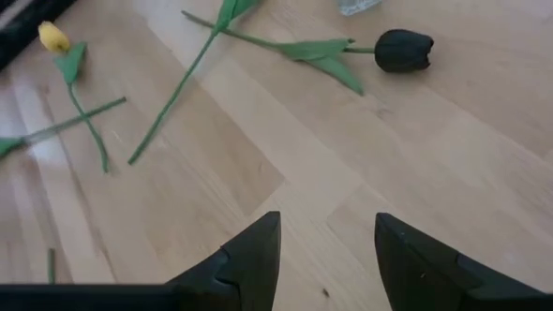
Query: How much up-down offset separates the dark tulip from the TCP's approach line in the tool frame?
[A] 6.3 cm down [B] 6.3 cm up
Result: [B]
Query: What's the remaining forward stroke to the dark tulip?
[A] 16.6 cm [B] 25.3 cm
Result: [A]
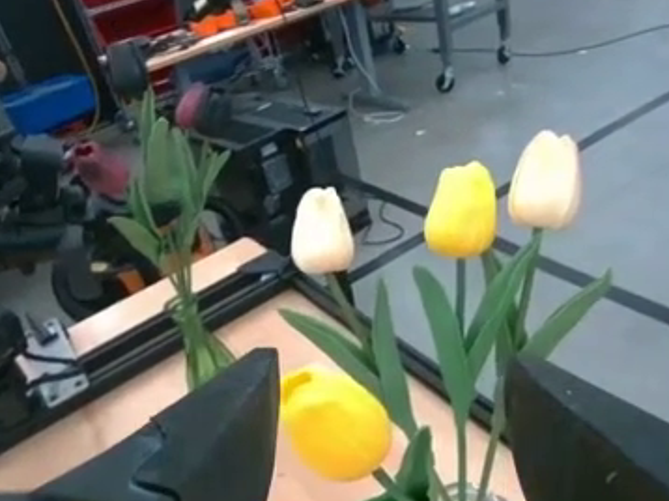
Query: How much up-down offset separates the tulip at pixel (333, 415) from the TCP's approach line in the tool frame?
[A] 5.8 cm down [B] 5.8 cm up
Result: [A]
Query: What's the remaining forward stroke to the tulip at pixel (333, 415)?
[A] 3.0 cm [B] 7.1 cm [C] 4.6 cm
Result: [B]
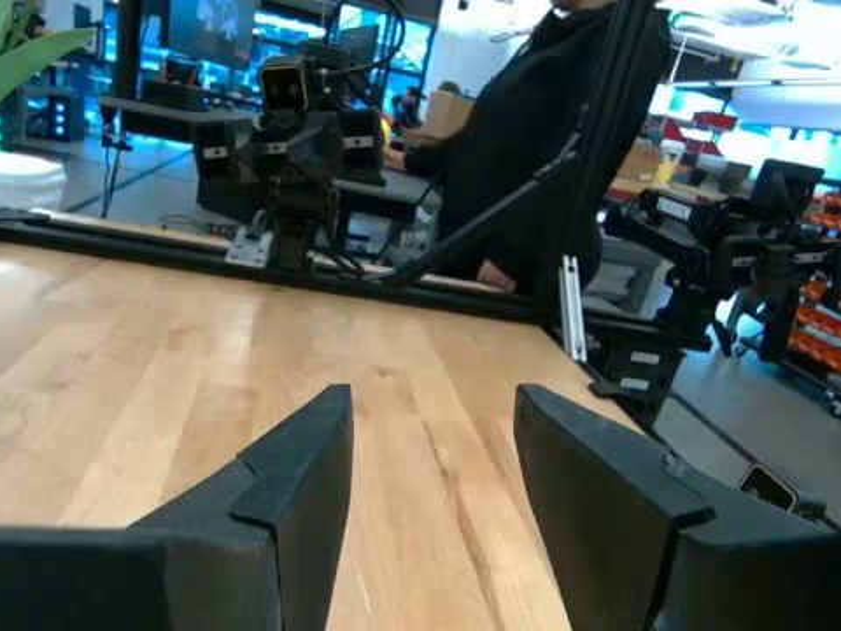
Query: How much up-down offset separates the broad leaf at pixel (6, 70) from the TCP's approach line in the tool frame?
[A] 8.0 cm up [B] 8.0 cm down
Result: [A]
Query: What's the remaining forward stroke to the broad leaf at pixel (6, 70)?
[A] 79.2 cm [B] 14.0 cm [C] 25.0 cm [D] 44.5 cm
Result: [C]
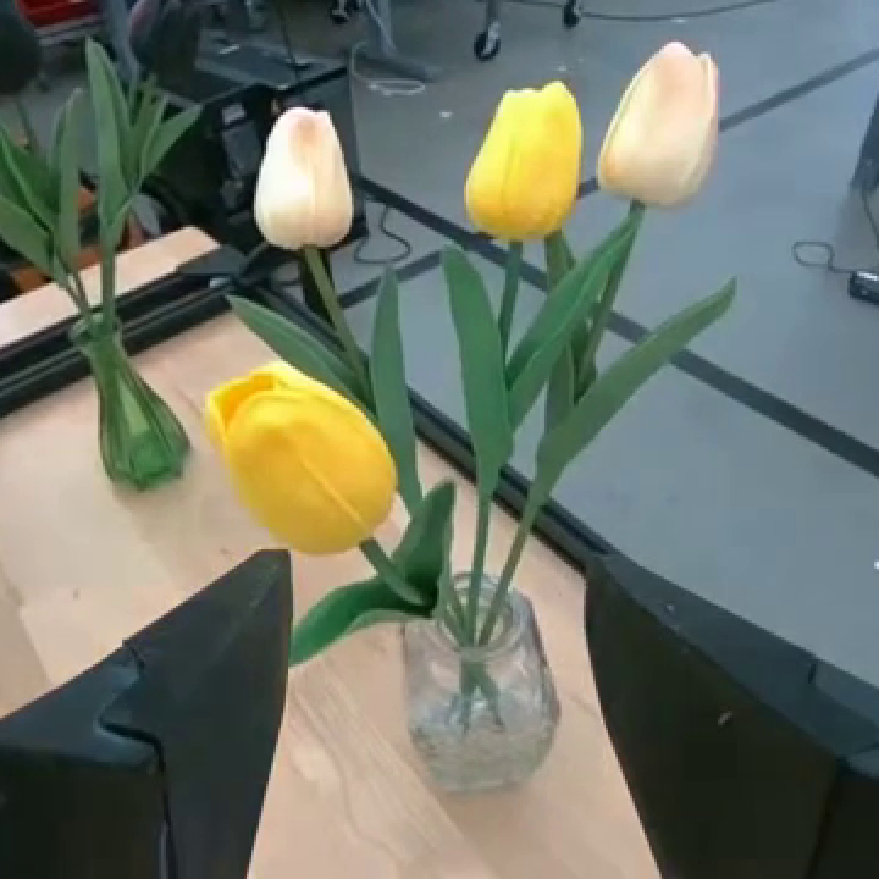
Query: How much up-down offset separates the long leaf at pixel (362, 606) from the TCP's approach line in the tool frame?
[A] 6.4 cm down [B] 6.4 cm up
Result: [A]
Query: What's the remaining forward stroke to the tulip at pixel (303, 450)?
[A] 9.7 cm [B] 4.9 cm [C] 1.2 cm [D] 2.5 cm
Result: [B]
